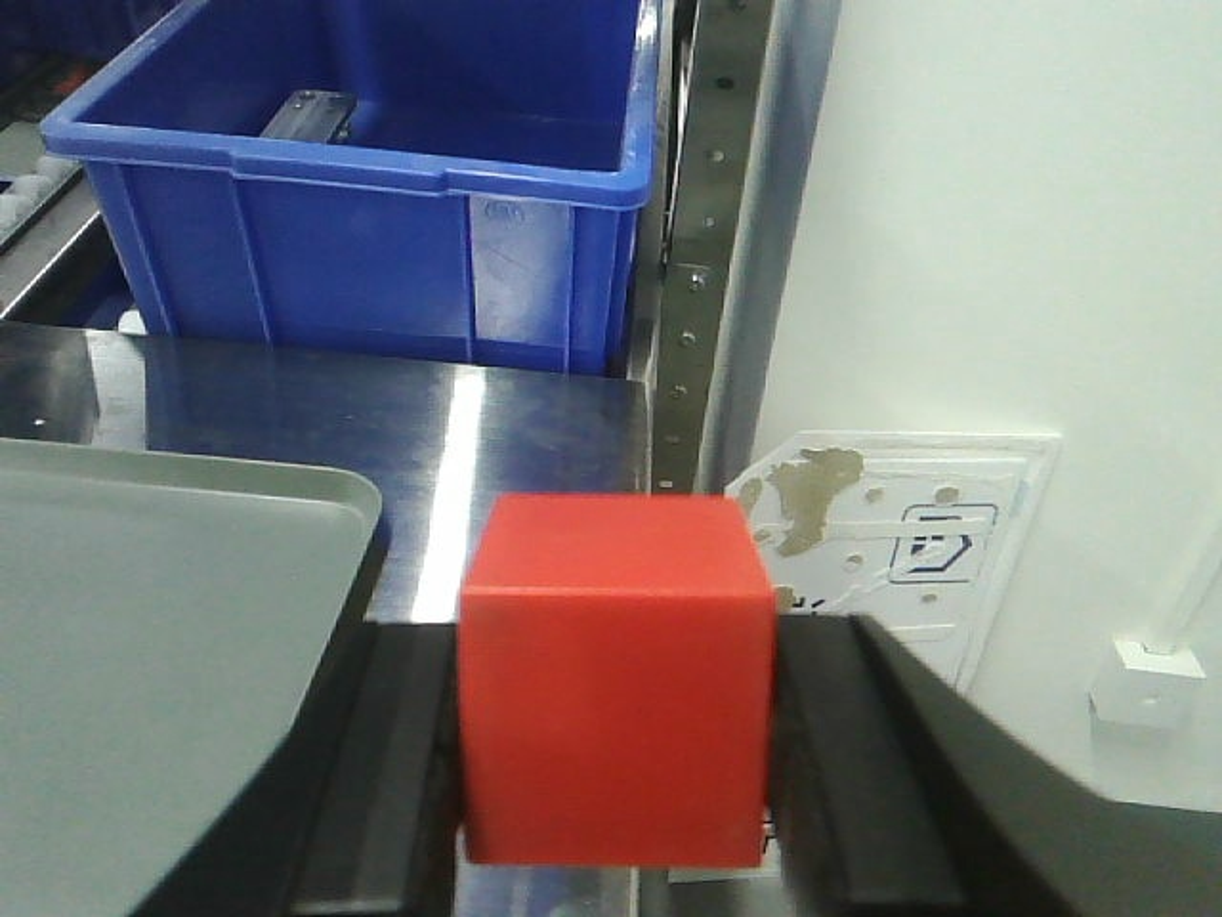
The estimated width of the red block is 33 millimeters.
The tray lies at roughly 422 millimeters from the camera.
